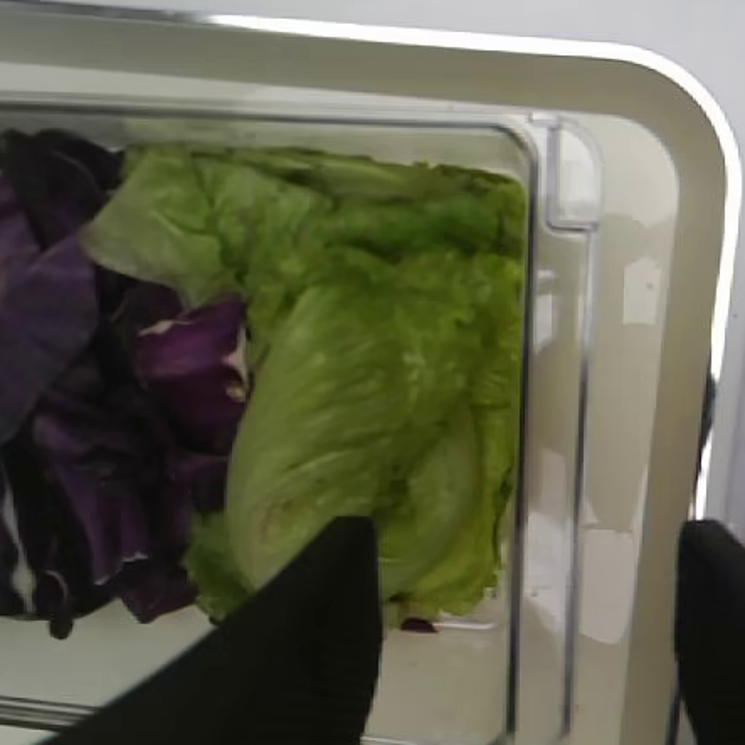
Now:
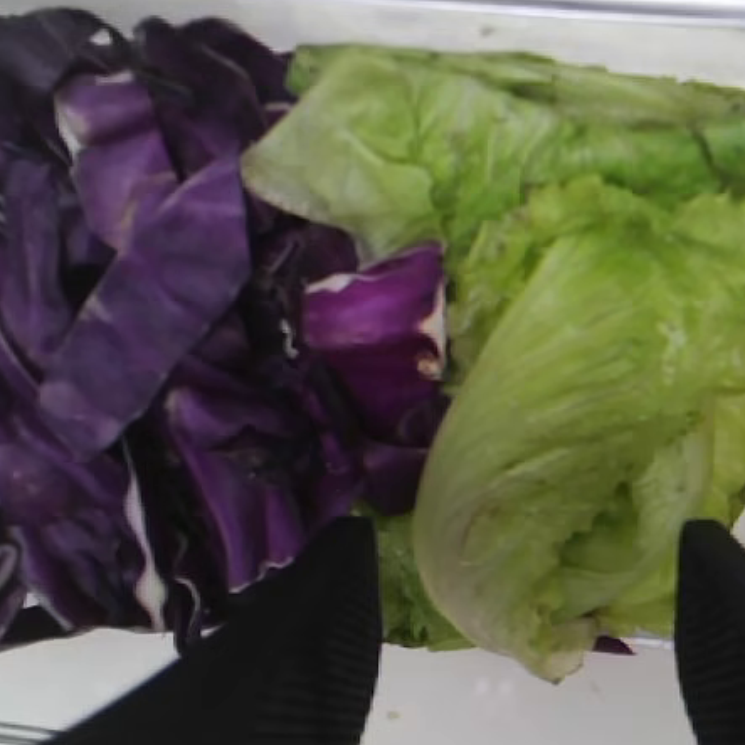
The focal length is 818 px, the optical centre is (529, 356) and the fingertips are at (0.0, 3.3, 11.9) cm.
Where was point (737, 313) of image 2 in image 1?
[462, 343]
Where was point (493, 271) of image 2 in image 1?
[261, 313]
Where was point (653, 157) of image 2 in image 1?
[393, 225]
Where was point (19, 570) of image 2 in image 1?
out of view
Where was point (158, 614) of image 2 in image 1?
[29, 599]
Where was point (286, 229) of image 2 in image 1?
[125, 287]
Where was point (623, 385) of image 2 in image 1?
[374, 401]
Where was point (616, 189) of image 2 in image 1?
[352, 249]
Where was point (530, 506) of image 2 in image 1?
[316, 500]
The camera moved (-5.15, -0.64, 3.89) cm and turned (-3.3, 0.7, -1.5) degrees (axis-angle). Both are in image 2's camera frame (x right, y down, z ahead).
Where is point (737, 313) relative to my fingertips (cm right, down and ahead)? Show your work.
In image 1: (462, 343)
Lens distortion: small
Corrected for the turn = (462, 343) rotated by (3.3, -0.7, 1.5) degrees = (453, 294)
Disparity in x = 453 - 737 = -284 px
Pixels from centre = 453 - 529 = -76 px
Depth = (focal length * move right - pixels from centre * move ahead) / disparity = (818 * (-5.15) - (-76) * 3.89) / (-284) = (-4212.7 - (-295.64)) / (-284) = -3917.06 / (-284) = 13.8 cm
Right of the camera = (x - centre x) * depth / focal length = (737 - 529) * 13.8 / 818 = 3.5 cm
Down from the camera = (y - centre y) * depth / focal length = (313 - 356) * 13.8 / 818 = -0.7 cm
Offset = (right, down, depth) - fingertips = (3.5, -0.7, 13.8) - (0.0, 3.3, 11.9) = (3.5, -4.0, 1.9) cm
Between the fingers? no
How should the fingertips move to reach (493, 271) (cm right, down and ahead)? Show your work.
In image 1: (261, 313)
Lens distortion: small
Corrected for the turn = (261, 313) rotated by (3.3, -0.7, 1.5) degrees = (250, 258)
Disparity in x = 250 - 493 = -243 px
Pixels from centre = 250 - 529 = -279 px
Depth = (focal length * move right - pixels from centre * move ahead) / disparity = (818 * (-5.15) - (-279) * 3.89) / (-243) = (-4212.7 - (-1085.31)) / (-243) = -3127.39 / (-243) = 12.9 cm
Right of the camera = (x - centre x) * depth / focal length = (493 - 529) * 12.9 / 818 = -0.6 cm
Down from the camera = (y - centre y) * depth / focal length = (271 - 356) * 12.9 / 818 = -1.3 cm
Offset = (right, down, depth) - fingertips = (-0.6, -1.3, 12.9) - (0.0, 3.3, 11.9) = (-0.6, -4.6, 1.0) cm
Between the fingers? no
